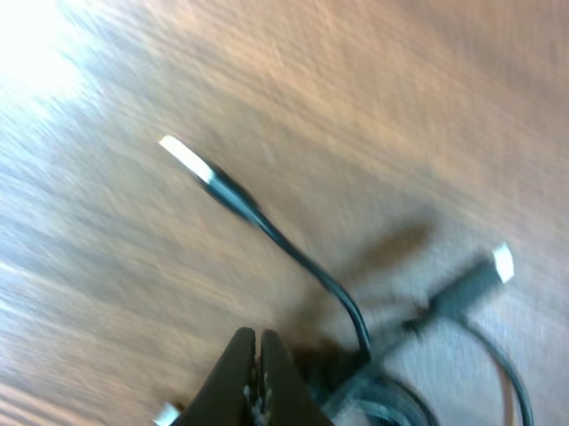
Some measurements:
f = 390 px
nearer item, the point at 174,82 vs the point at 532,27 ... The point at 174,82
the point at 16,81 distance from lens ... 112 mm
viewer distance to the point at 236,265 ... 131 mm
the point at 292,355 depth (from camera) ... 139 mm
